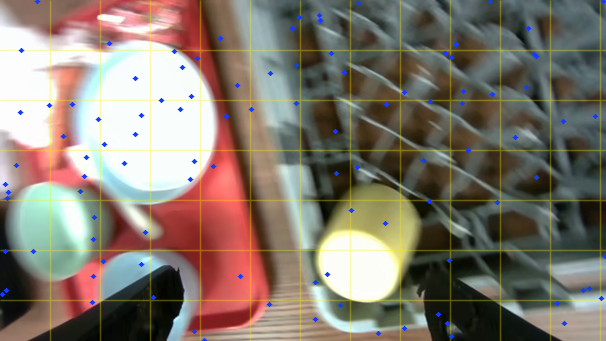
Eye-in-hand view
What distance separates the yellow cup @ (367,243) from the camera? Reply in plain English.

210 mm or so.

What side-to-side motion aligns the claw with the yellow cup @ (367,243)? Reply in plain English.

It comes to 46 mm right.

